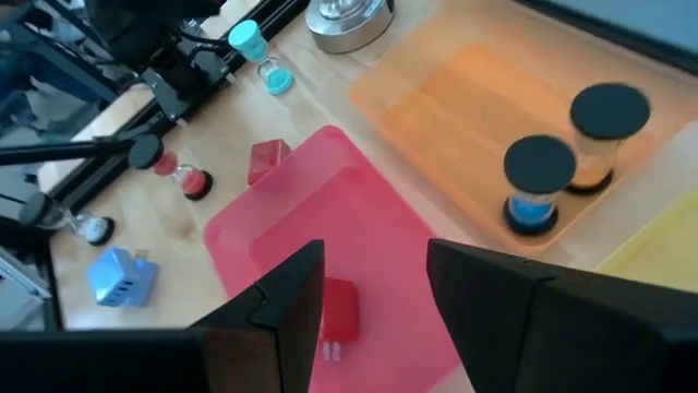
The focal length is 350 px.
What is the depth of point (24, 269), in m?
0.51
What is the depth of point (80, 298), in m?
0.49
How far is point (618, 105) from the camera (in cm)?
24.6
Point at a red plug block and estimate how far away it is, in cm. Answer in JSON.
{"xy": [340, 300], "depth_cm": 32.9}
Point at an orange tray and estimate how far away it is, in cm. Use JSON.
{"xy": [476, 83], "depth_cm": 41.3}
